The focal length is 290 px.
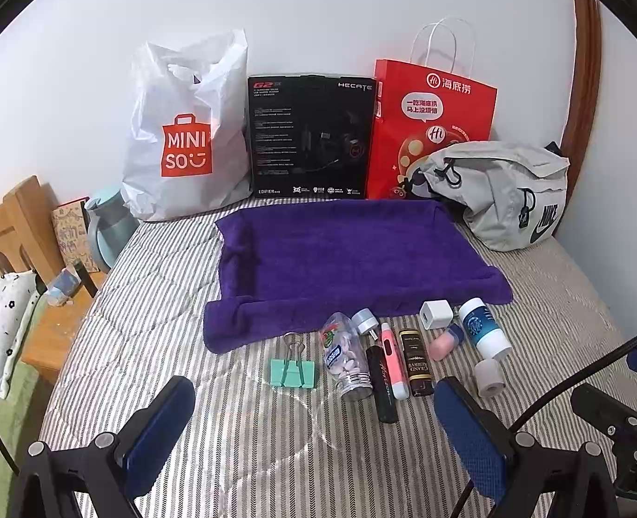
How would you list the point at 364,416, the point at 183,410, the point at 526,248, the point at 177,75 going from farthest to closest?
1. the point at 526,248
2. the point at 177,75
3. the point at 364,416
4. the point at 183,410

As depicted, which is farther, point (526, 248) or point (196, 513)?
point (526, 248)

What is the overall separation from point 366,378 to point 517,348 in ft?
0.696

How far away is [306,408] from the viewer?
0.762 ft

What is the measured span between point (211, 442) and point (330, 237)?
1.050 feet

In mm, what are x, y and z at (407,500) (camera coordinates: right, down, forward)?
(74, 191, 161)

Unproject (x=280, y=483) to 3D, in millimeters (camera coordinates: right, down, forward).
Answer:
(-31, 177, 175)

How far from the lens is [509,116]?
1.680 feet

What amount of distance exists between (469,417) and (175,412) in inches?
3.94

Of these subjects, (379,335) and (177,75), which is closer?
(379,335)

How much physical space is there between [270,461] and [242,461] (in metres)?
0.024

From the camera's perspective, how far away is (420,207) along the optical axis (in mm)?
470

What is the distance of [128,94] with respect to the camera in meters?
0.428

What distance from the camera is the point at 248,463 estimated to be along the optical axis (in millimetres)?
187

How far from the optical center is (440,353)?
10.19 inches

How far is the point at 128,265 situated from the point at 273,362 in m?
0.306

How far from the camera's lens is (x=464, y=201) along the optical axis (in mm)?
413

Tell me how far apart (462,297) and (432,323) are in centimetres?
6.3

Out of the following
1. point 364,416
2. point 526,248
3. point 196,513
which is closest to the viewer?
point 196,513

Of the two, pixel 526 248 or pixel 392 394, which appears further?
pixel 526 248

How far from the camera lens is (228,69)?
373 mm

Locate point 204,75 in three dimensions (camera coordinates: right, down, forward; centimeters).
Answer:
(-19.0, -32.3, 39.2)

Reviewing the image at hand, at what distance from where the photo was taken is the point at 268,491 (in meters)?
0.169
